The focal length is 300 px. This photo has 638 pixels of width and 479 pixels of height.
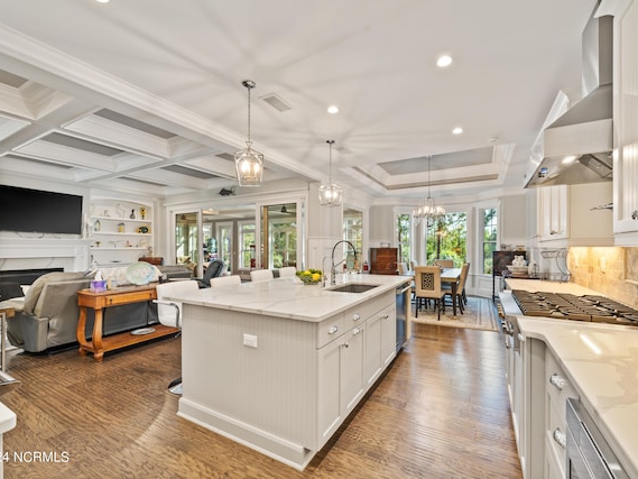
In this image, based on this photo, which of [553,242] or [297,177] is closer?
[553,242]

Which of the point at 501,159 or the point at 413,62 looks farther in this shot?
the point at 501,159

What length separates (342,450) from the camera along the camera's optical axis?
201cm

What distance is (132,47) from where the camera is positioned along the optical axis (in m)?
2.22

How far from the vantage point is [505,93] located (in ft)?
9.08

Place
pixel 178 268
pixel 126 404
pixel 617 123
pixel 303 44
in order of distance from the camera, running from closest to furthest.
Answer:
1. pixel 617 123
2. pixel 303 44
3. pixel 126 404
4. pixel 178 268

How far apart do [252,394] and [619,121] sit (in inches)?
99.9

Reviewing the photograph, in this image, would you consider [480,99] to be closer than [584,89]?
No

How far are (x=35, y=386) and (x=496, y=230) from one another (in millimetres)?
8316

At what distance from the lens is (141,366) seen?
11.1 ft

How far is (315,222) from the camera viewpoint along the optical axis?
584 centimetres

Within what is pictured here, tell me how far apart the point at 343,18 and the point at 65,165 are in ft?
19.3

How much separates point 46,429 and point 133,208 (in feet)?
21.5

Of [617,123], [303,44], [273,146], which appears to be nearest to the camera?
[617,123]

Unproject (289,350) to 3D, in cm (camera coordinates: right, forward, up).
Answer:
(-18, 193, -71)

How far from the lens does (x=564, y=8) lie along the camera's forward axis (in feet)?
5.79

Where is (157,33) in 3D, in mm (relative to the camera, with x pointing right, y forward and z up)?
(-1089, 2079, 1397)

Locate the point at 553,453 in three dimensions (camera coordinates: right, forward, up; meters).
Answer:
(1.04, 1.31, -0.95)

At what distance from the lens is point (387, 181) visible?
7348 mm

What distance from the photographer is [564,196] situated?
8.04 ft

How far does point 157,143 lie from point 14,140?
1.66m

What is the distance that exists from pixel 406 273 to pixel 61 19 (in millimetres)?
6366

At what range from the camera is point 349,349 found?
226 centimetres
